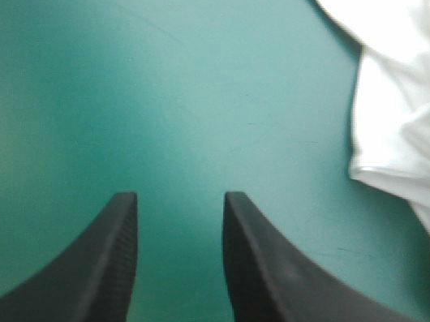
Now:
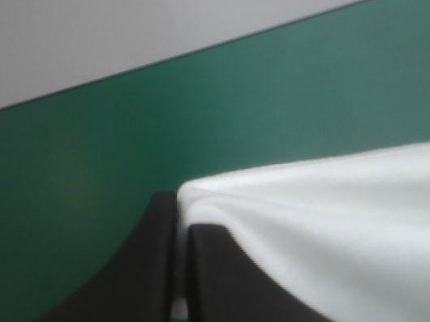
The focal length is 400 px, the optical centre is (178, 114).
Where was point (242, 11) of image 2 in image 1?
out of view
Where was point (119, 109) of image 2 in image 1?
out of view
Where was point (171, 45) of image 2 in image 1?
out of view
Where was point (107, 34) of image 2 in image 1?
out of view
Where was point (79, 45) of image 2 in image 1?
out of view
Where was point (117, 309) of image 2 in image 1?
on the gripper
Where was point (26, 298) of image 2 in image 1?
out of view
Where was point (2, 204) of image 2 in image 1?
out of view
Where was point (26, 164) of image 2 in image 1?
out of view
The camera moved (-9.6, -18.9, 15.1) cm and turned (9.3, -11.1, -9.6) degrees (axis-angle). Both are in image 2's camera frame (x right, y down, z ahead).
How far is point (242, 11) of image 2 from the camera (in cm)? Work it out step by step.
In image 1: out of view, so can't triangulate
Depth ≈ 34.8 cm
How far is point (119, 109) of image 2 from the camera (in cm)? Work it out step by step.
In image 1: out of view, so can't triangulate
Depth ≈ 33.3 cm
